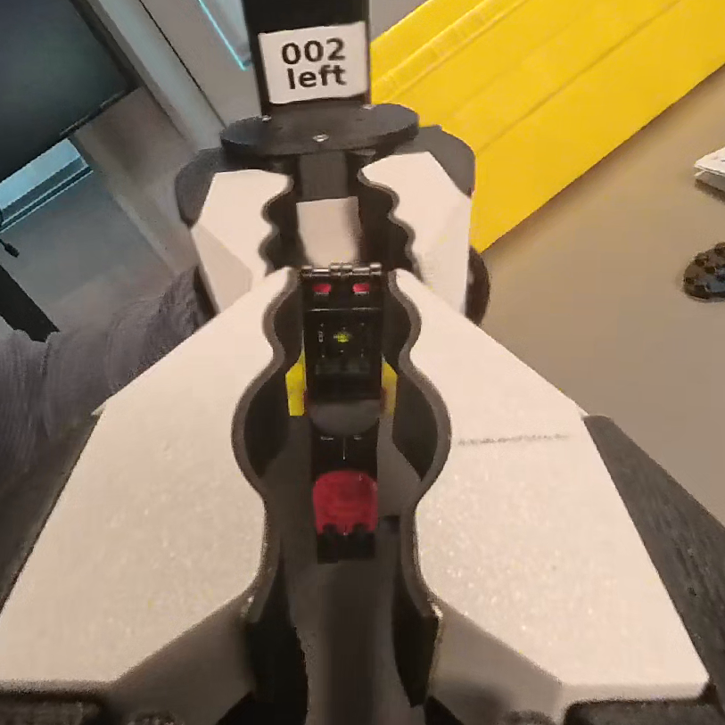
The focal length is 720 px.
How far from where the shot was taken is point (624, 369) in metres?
0.263

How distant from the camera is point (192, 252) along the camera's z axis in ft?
9.355

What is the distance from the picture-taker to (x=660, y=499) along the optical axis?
0.084 metres

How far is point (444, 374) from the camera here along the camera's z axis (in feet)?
0.342

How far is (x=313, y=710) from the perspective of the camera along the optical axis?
0.728 ft

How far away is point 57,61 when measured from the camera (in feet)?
4.417

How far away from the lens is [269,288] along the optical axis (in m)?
0.125
